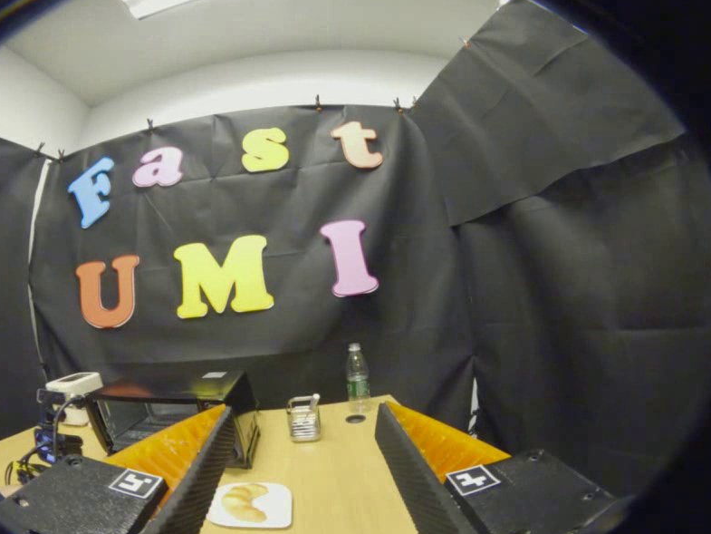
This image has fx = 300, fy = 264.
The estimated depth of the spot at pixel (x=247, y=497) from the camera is 11.4 in.
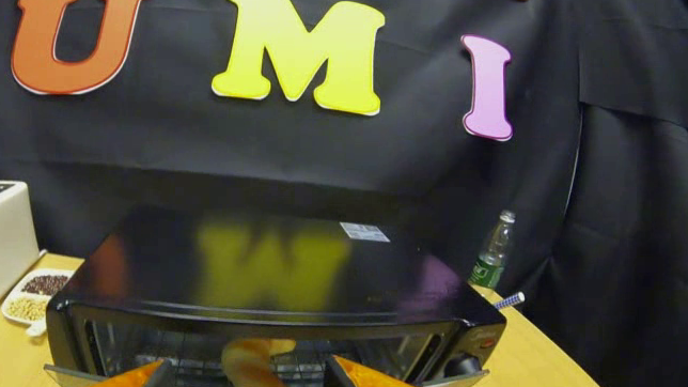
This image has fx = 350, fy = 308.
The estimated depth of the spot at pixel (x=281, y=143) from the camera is 23.6 in.
